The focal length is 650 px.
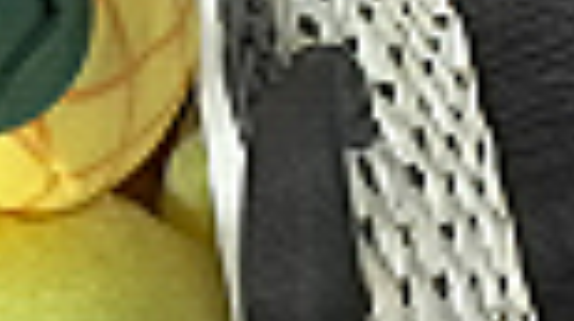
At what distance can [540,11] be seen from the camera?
0.423 meters

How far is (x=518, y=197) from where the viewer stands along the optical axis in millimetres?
439

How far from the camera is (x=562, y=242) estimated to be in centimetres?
43.2

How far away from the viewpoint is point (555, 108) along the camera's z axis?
16.73 inches

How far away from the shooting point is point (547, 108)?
0.428 metres
